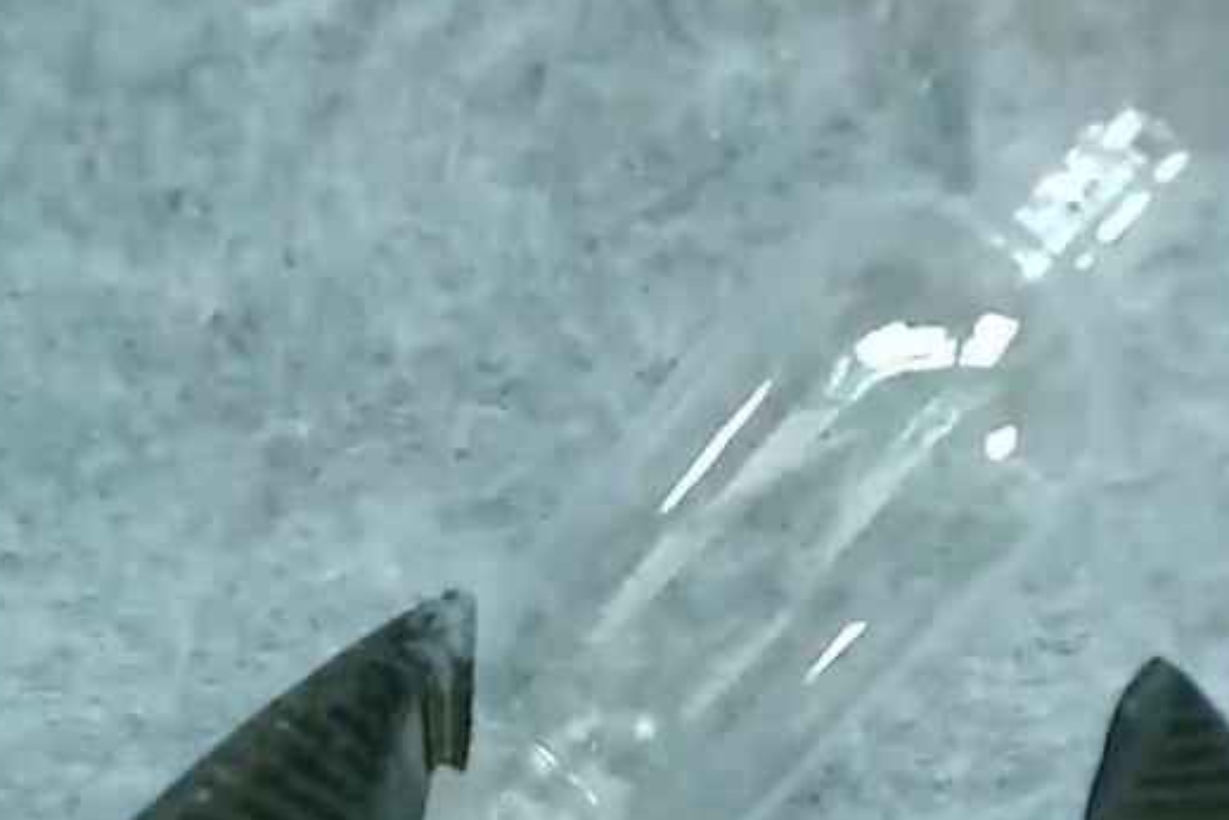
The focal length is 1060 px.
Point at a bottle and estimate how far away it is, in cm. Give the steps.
Location: (874, 434)
Opposite edges: (656, 398), (942, 639)
Span in the image = √((942 − 656)² + (639 − 398)²) = 374 px
Real span ≈ 5.2 cm
Distance = focal length × real span / span in the image = 1060 × 5.2 / 374 = 14.7 cm
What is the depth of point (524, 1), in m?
0.123
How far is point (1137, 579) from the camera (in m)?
0.141
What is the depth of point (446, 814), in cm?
16.6
